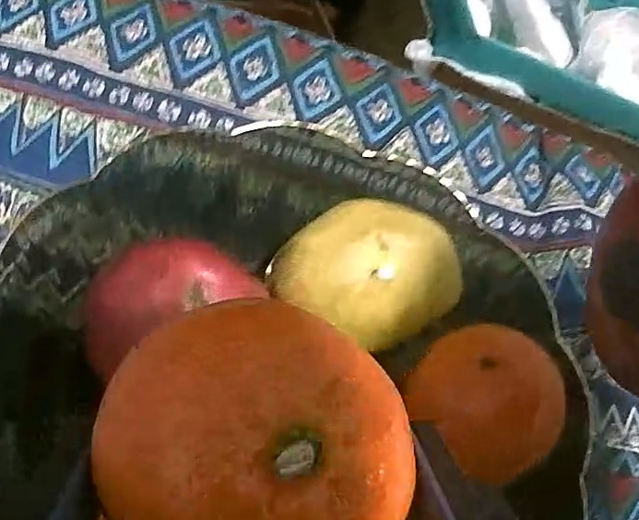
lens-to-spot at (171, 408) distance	8.5 centimeters
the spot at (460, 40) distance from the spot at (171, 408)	43.2 centimeters
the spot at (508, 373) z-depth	19.6 centimeters
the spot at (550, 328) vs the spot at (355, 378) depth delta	13.7 centimeters
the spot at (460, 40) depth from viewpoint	43.7 centimeters
